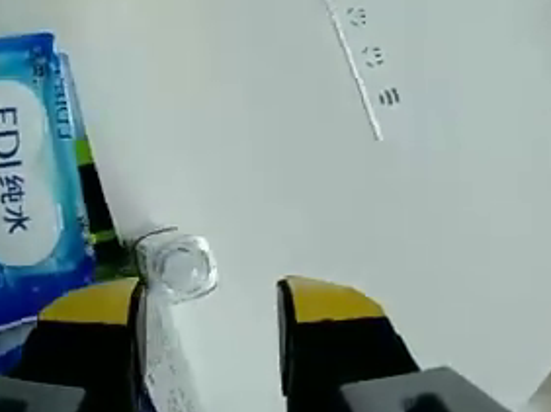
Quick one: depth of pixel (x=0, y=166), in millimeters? About 198 millimeters
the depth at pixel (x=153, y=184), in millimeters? About 278 millimeters
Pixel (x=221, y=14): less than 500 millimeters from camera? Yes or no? Yes
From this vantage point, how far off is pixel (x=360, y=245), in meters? About 0.350 meters
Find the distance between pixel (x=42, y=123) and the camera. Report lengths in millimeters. About 209 millimeters
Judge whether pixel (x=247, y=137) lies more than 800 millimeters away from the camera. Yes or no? No
